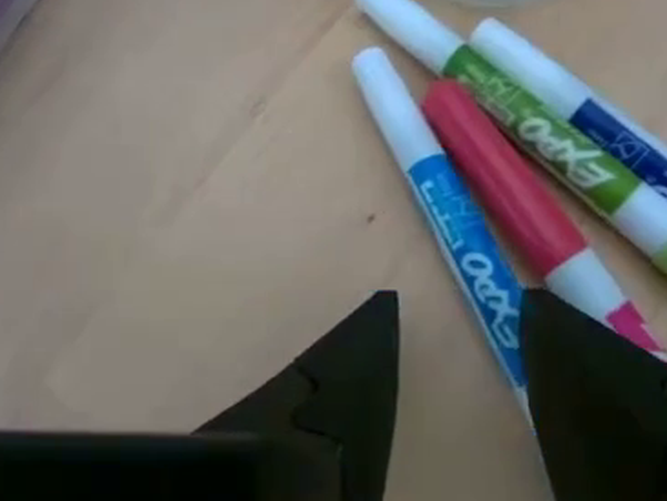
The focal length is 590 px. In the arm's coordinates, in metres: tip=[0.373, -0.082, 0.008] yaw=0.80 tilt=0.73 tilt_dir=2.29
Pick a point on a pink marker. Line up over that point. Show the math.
Pink marker: pixel (518, 201)
Where the gripper would land: (433, 330)
Gap right in the picture: about 0.017 m
Gap up in the picture: about 0.025 m
Picture right, in the arm's axes = (cos(yaw), sin(yaw)) = (cos(0.80), sin(0.80)) = (0.697, 0.717)
Picture up, in the arm's axes = (-sin(yaw), cos(yaw)) = (-0.717, 0.697)
Move = gap right * picture right + gap up * picture up = 0.017 * (0.697, 0.717) + 0.025 * (-0.717, 0.697) = (-0.006, 0.030) m
New position = tip + move = (0.373, -0.082) + (-0.006, 0.030) = (0.367, -0.052) m
Length of the move = sqrt((-0.006)^2 + 0.030^2) = 0.031 m
Lined up already (within 0.02 m)? 0.031 >= 0.02, so no
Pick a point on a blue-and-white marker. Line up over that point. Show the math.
Blue-and-white marker: pixel (469, 248)
Where the gripper would land: (433, 330)
Gap right in the picture: about 0.006 m
Gap up in the picture: about 0.014 m
Picture right, in the arm's axes = (cos(yaw), sin(yaw)) = (cos(0.80), sin(0.80)) = (0.697, 0.717)
Picture up, in the arm's axes = (-sin(yaw), cos(yaw)) = (-0.717, 0.697)
Move = gap right * picture right + gap up * picture up = 0.006 * (0.697, 0.717) + 0.014 * (-0.717, 0.697) = (-0.006, 0.014) m
New position = tip + move = (0.373, -0.082) + (-0.006, 0.014) = (0.367, -0.068) m
Length of the move = sqrt((-0.006)^2 + 0.014^2) = 0.015 m
Lined up already (within 0.02 m)? 0.015 < 0.02, so yes
